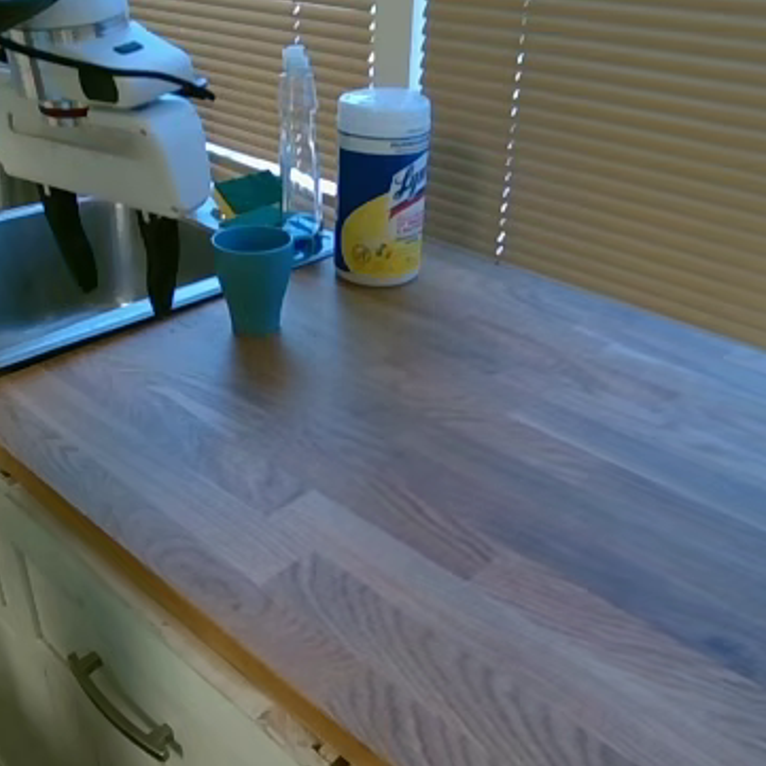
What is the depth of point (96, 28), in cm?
53.1
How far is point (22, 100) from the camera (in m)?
0.603
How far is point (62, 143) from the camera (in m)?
0.602
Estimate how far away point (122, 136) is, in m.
0.567
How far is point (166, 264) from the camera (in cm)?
63.3
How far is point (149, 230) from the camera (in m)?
0.608
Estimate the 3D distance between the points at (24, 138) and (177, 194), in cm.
15.5
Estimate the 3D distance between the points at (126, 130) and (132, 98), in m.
0.043
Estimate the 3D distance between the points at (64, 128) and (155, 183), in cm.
9.1
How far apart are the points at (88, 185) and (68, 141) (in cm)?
3.3
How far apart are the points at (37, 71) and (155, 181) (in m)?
0.101
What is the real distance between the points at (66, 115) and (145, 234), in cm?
9.6
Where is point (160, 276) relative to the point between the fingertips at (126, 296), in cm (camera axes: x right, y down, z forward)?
3.8, -0.8, -5.1
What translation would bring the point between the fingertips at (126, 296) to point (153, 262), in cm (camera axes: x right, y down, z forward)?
3.5, -1.8, -6.0
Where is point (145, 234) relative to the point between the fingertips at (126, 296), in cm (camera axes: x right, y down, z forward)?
3.1, -3.6, -7.1
